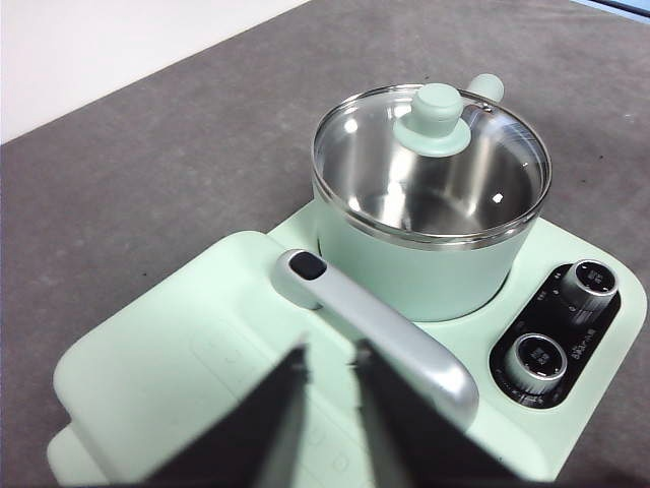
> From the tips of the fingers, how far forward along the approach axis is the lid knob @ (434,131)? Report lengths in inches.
7.3 in
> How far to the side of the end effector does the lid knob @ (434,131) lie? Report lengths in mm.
Right by 61 mm
